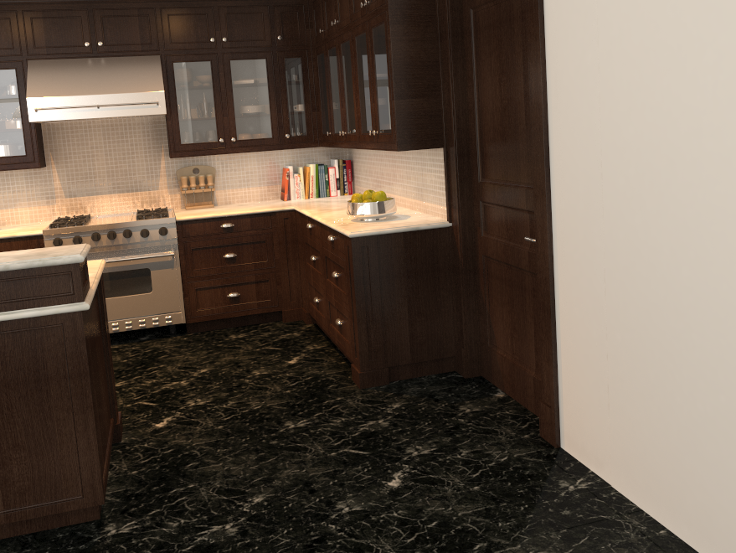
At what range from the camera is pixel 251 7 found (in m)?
5.66

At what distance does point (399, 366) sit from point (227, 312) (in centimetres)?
187

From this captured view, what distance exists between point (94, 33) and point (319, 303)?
2.62m

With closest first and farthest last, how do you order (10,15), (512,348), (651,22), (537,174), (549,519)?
(651,22) → (549,519) → (537,174) → (512,348) → (10,15)

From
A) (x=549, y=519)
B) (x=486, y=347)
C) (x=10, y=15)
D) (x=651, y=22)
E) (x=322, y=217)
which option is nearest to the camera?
(x=651, y=22)

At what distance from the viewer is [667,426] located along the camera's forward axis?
8.65 ft

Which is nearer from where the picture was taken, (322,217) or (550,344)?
(550,344)

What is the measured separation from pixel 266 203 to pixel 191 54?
4.33 feet

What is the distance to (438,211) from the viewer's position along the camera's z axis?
4.49 m

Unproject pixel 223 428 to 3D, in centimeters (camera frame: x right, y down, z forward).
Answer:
(-74, 78, 390)

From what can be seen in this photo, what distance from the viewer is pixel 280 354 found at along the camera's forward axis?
5060mm

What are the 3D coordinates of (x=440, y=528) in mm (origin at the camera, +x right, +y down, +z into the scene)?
(269, 931, 2843)

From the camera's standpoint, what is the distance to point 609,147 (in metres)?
2.72

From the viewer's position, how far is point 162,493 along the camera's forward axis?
3.27 m

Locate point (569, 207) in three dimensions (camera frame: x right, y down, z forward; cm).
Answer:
(84, -29, 305)

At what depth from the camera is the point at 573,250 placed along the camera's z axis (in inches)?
121

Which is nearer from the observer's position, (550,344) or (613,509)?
(613,509)

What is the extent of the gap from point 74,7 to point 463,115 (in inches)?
124

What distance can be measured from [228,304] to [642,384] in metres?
3.66

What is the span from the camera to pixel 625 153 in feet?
8.64

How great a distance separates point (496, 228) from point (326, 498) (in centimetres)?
168

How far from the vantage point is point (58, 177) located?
578 cm

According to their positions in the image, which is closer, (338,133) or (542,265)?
(542,265)
